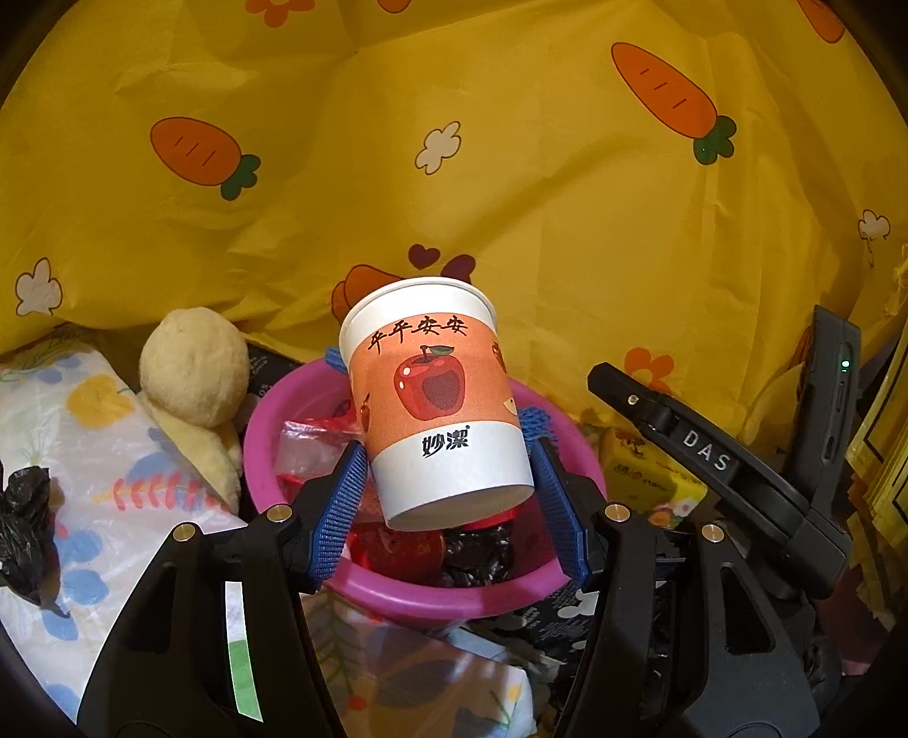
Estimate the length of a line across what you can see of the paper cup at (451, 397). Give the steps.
Physical size ≈ 5.3 cm
Opposite edges: (361, 420), (508, 383)
Size in the image = √((508 − 361)² + (420 − 383)²) = 152 px
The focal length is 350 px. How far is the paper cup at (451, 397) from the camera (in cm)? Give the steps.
Depth = focal length × physical size ÷ size in the image = 350 × 5.3 ÷ 152 = 12.2 cm
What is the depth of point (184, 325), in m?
0.294
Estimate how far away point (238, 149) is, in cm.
31.7
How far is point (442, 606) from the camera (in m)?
0.120
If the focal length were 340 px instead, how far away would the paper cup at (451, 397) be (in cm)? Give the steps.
Depth = focal length × physical size ÷ size in the image = 340 × 5.3 ÷ 152 = 11.9 cm
